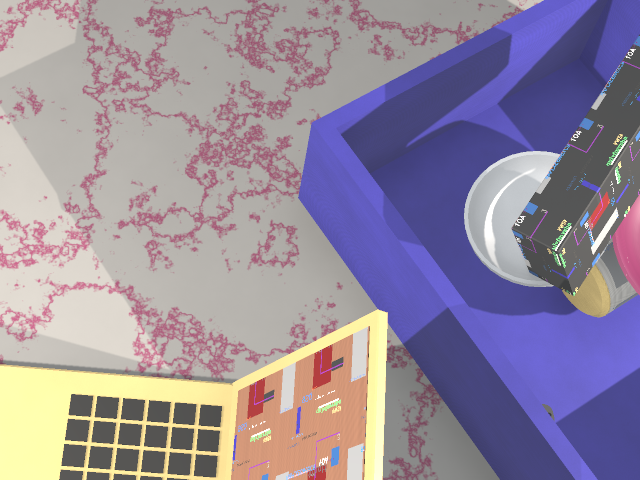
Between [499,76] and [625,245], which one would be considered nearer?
[625,245]

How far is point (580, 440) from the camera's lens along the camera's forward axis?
99.3cm

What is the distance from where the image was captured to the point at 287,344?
39.61 inches

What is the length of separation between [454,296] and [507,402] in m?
0.08

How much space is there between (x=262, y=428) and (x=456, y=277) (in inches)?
8.65

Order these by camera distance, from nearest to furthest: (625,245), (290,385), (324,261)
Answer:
(290,385) < (625,245) < (324,261)

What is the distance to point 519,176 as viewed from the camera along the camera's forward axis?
3.315 ft

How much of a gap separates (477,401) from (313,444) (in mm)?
146

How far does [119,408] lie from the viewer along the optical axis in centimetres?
95.9

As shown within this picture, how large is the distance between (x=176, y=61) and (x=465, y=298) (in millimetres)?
317

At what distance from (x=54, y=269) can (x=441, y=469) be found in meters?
0.34

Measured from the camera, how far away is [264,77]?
1.11 meters

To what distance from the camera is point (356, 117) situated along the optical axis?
3.153 feet

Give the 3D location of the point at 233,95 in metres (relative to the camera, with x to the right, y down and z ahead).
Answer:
(-0.073, -0.122, 1.098)

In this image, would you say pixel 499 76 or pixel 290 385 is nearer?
pixel 290 385

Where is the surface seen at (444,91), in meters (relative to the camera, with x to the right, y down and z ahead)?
(0.098, -0.116, 1.022)

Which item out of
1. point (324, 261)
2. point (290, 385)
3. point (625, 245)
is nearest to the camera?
point (290, 385)

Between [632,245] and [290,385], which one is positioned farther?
[632,245]

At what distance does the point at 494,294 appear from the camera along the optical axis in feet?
3.41

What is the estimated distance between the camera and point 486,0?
1167 millimetres

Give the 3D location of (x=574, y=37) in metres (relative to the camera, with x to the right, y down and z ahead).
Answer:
(0.214, -0.170, 1.095)

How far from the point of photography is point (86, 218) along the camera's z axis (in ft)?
3.40

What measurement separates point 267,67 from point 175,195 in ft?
0.48
